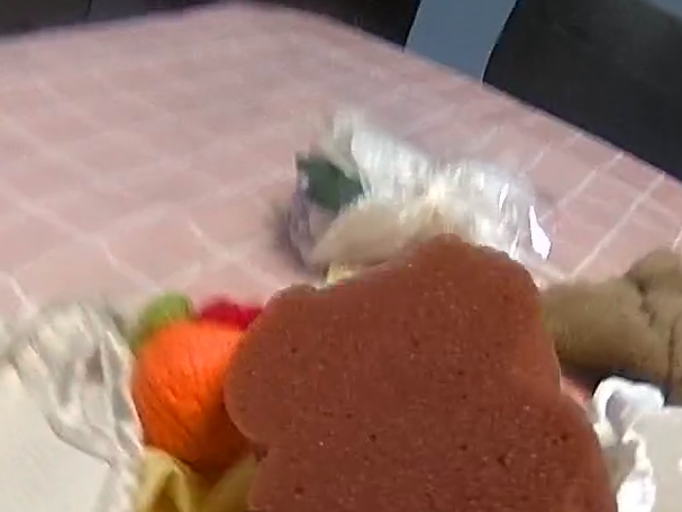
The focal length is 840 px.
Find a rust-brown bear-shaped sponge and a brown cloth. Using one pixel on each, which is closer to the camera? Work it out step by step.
Rust-brown bear-shaped sponge: at (430, 487), depth ≈ 14.5 cm
Brown cloth: at (649, 324), depth ≈ 28.3 cm
Comparison: 14.5 < 28.3
Answer: rust-brown bear-shaped sponge
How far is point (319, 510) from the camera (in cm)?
14.5
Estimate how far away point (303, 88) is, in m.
0.54
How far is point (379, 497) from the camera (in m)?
0.15
